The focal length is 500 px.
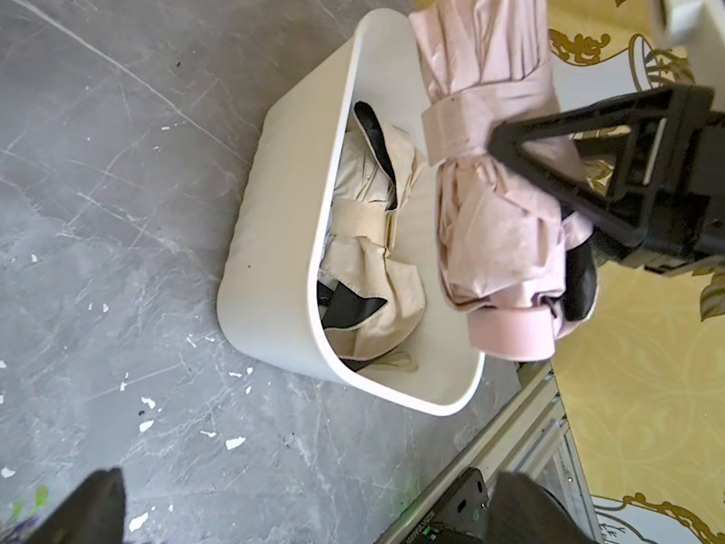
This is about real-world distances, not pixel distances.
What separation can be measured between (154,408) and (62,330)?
79 millimetres

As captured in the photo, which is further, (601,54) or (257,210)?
(601,54)

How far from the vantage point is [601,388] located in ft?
2.277

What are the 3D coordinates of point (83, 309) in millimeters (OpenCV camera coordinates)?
(-181, 22, 302)

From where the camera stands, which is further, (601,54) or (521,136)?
(601,54)

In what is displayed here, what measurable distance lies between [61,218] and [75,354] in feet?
0.267

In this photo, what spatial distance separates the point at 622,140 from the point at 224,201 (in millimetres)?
270

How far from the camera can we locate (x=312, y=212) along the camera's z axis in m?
0.280

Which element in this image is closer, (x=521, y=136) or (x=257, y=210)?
(x=521, y=136)

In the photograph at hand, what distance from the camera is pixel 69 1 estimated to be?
0.309m

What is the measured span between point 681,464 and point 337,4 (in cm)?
63.5

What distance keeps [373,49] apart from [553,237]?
0.673 ft

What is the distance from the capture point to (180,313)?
350 millimetres

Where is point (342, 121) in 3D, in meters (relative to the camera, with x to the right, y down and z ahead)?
(-0.013, -0.085, 0.291)

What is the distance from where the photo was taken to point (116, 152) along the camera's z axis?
0.325 metres

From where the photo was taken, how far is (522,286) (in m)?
0.252

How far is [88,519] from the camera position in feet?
0.273

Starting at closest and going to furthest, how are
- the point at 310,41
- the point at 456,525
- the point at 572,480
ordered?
the point at 310,41, the point at 456,525, the point at 572,480

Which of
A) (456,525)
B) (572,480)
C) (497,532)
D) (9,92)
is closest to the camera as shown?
(497,532)

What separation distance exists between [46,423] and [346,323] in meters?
0.206

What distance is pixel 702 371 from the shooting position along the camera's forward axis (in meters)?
0.614

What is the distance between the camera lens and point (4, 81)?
0.278 m

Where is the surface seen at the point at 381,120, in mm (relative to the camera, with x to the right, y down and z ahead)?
(15, -130, 443)
